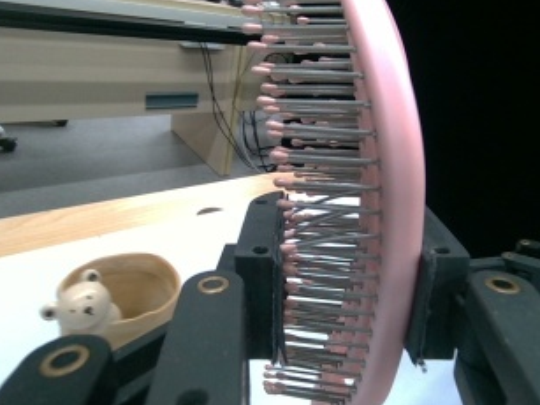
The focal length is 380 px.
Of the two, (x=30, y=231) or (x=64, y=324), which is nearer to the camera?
(x=64, y=324)

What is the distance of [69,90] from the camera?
1312 millimetres

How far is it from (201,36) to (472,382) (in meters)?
1.191

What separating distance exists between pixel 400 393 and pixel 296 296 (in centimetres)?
27.7

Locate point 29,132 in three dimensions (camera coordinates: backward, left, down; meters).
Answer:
(-1.897, 1.152, -0.333)

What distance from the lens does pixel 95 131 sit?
2.032 meters

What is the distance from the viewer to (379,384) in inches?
3.32

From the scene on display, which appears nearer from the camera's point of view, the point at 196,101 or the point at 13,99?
the point at 13,99

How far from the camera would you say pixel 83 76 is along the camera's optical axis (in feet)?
4.305

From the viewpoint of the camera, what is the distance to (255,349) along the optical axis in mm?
84

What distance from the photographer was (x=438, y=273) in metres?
0.073

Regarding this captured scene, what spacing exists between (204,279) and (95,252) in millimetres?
364

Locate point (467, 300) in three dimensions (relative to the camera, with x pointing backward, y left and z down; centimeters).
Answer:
(-7.0, -3.7, 1.9)

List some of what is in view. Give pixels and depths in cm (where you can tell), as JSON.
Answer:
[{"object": "bristles", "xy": [317, 184]}, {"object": "tan pot", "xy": [127, 286], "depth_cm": 29.9}]

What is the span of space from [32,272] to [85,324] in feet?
0.598

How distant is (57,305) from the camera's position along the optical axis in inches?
8.71

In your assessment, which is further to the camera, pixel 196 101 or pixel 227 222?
pixel 196 101

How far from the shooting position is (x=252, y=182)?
0.613 meters
